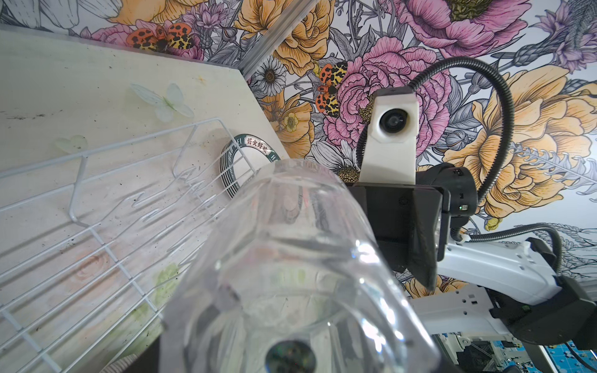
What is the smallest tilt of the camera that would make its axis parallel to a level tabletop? 31 degrees
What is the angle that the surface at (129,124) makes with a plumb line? 90 degrees
